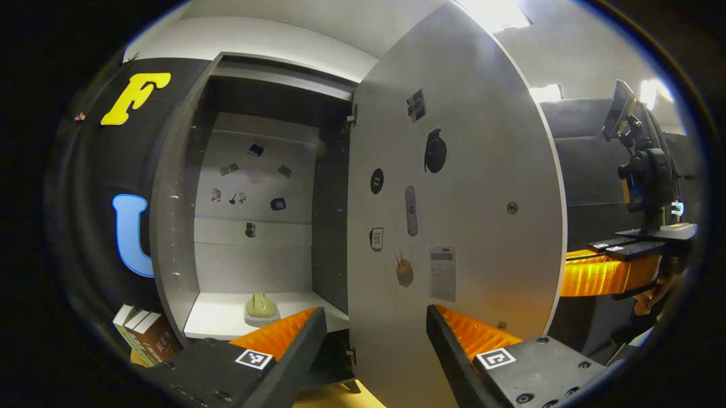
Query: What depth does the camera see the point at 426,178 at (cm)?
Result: 25 centimeters
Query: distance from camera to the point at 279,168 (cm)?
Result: 63 centimeters
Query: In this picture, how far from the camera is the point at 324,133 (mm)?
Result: 650 millimeters
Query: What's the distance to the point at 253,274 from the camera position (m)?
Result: 0.54 meters
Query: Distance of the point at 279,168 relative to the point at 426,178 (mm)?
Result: 516 millimeters
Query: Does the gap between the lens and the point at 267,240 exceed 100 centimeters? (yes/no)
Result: no
